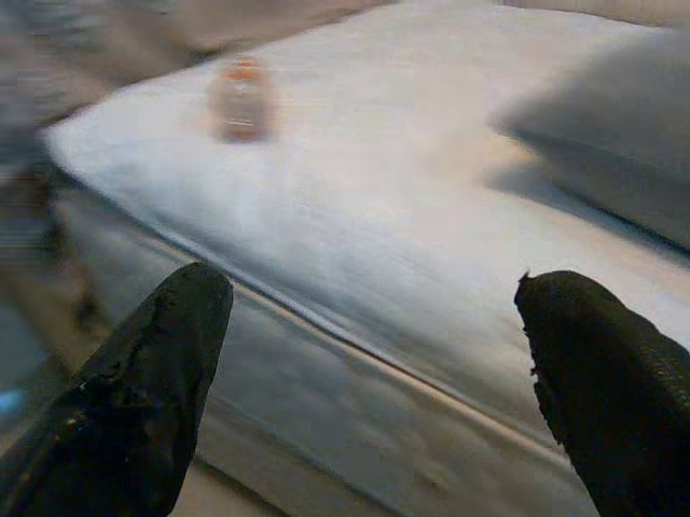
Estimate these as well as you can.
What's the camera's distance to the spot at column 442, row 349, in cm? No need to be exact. approx. 36 cm
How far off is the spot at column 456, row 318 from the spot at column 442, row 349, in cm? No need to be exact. approx. 3 cm
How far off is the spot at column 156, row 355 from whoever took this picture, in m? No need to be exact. approx. 0.07 m
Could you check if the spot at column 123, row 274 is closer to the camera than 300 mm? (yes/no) no
